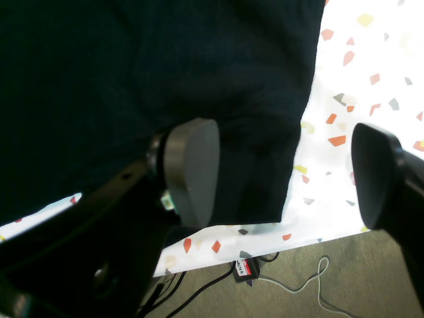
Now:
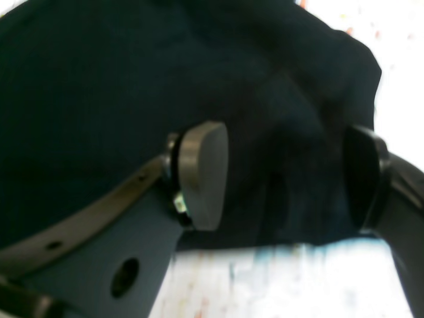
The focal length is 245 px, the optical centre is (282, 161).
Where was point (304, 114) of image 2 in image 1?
out of view
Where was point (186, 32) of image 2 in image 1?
out of view
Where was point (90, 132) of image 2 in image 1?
out of view
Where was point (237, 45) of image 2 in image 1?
out of view
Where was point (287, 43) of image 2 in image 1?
out of view
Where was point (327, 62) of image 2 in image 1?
out of view
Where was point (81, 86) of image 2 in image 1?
out of view
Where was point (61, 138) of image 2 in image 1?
out of view
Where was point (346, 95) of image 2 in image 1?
out of view
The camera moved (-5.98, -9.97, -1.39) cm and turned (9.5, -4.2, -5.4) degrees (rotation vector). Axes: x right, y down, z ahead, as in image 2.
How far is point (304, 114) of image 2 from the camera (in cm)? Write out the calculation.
Match in image 1: out of view, so can't triangulate
Depth ≈ 18.8 cm
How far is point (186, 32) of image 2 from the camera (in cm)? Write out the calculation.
Match in image 1: out of view, so can't triangulate
Depth ≈ 19.5 cm
